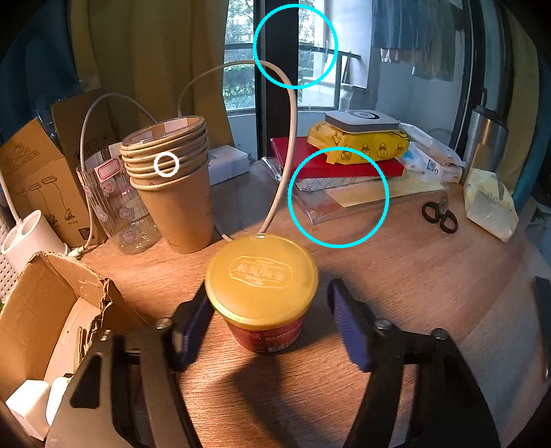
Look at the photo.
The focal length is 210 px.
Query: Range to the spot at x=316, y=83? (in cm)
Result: 179.9
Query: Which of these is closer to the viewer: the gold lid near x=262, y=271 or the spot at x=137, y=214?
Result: gold lid near x=262, y=271
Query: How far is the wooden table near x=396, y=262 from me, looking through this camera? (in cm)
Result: 17.6
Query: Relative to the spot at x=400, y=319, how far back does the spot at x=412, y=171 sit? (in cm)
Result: 14.5
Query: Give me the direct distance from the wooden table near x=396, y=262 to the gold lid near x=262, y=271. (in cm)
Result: 14.4
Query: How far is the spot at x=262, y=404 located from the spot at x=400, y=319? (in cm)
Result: 11.9
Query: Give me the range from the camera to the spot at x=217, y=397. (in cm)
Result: 9.9
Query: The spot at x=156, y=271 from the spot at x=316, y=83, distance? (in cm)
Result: 228.8
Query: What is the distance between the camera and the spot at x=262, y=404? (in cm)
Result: 9.7
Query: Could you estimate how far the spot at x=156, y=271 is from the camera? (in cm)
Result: 17.6
